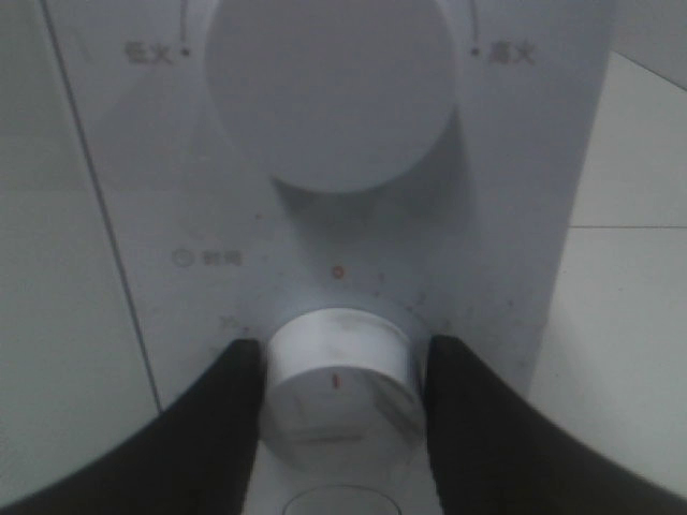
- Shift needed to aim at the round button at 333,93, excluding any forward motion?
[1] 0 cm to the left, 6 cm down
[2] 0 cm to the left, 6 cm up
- 2
